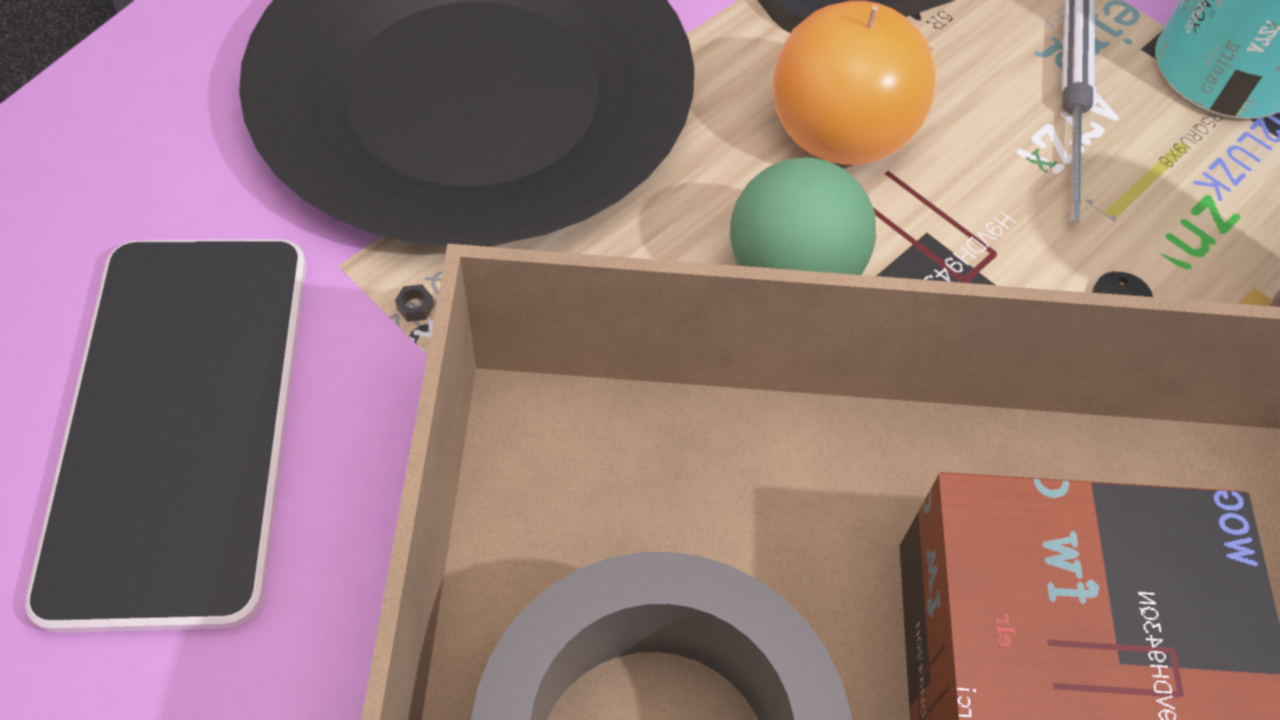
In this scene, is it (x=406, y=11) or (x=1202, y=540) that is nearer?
(x=1202, y=540)

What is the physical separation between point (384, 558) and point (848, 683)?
165 mm

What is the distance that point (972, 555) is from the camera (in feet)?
1.151

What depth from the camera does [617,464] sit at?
42.7cm

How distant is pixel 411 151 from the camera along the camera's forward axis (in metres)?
0.498

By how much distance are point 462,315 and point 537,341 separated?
3.7 centimetres

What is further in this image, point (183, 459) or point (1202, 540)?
point (183, 459)

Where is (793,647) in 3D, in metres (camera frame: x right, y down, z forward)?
(0.045, 0.085, 0.345)

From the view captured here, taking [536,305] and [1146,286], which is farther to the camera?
[1146,286]

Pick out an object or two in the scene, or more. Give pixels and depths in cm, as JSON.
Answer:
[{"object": "nut", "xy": [414, 294], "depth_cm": 46.1}, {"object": "phone", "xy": [173, 441], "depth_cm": 41.8}]

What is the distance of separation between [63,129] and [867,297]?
0.352 meters

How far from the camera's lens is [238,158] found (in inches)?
19.58

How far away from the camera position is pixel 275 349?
440 mm

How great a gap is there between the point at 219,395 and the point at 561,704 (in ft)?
0.557

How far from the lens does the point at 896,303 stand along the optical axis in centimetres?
39.2

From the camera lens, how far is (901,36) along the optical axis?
46.7 centimetres

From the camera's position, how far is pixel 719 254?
1.583 feet

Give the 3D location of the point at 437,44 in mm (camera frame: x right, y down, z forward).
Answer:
(-92, -144, 532)
